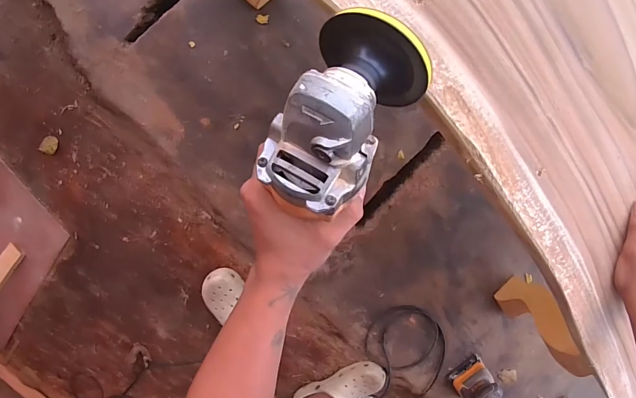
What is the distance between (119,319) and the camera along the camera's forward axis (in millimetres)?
891

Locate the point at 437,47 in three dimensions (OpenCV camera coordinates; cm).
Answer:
(8.7, -11.5, 27.0)

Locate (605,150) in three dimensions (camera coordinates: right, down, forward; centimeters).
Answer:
(28.0, -5.8, 30.9)

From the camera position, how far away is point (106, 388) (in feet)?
3.055

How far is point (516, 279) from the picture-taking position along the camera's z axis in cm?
86.6

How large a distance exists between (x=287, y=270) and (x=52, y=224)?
2.569 feet

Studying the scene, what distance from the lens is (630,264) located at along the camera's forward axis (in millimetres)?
315

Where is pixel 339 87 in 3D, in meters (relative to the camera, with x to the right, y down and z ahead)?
(0.012, -0.066, 0.226)

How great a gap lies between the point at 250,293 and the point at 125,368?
0.850m

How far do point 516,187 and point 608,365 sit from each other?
12.56 inches

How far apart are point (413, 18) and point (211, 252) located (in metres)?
0.683

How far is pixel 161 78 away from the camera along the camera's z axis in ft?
2.249

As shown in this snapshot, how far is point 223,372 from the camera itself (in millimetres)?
306

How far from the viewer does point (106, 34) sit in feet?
2.106

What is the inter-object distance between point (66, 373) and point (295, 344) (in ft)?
2.378

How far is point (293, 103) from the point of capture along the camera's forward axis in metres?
0.232

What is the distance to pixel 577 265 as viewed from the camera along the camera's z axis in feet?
1.075

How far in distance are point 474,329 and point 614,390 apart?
1.704 ft
